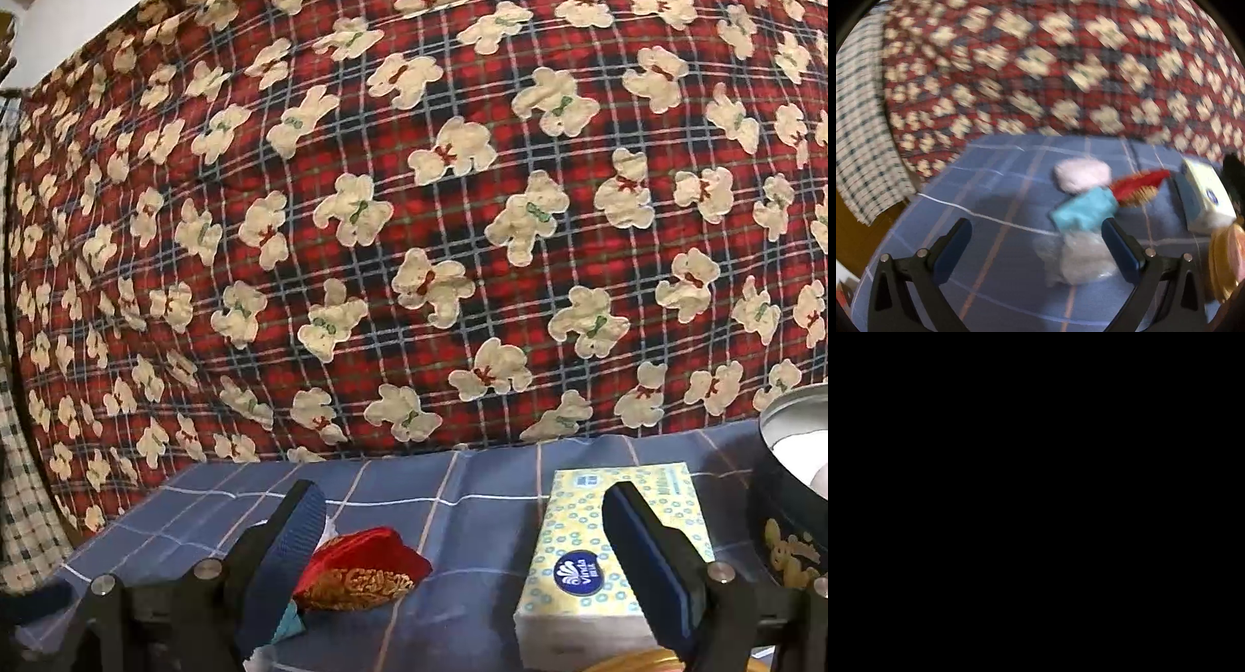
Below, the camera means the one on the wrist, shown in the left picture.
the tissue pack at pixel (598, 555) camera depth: 15.5 cm
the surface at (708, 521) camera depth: 21.0 cm
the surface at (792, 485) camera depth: 13.5 cm
